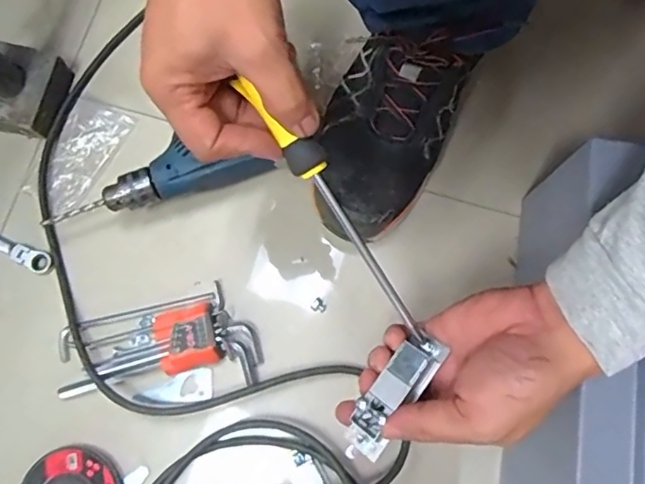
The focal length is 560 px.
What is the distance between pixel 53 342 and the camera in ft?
1.641

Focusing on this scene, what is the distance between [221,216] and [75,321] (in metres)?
0.162

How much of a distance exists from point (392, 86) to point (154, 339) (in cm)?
29.7

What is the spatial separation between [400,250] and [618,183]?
0.677 ft

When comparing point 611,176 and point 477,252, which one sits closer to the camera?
point 611,176

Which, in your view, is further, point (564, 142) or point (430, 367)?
point (564, 142)

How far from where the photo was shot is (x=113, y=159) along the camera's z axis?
1.773 feet

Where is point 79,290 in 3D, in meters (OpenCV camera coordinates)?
(-0.224, 0.044, 0.513)

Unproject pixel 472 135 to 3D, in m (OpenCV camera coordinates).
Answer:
(0.144, -0.103, 0.536)

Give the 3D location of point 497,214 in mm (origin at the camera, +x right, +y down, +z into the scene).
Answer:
(164, -26, 525)

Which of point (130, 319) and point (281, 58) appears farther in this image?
point (130, 319)

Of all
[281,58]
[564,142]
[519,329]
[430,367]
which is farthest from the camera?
[564,142]

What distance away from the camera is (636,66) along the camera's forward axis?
1.772 ft

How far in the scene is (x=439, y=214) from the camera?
0.530 metres

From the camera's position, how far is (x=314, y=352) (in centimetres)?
49.4

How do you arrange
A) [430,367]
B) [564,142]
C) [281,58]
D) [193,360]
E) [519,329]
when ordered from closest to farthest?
1. [281,58]
2. [519,329]
3. [430,367]
4. [193,360]
5. [564,142]

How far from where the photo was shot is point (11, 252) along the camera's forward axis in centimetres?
51.6

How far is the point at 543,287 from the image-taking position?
0.317m

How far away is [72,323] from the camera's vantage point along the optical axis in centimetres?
50.5

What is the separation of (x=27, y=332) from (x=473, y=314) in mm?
394

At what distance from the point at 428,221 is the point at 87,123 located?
34.6cm

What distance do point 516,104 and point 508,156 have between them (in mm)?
52

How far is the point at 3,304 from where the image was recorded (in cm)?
50.3
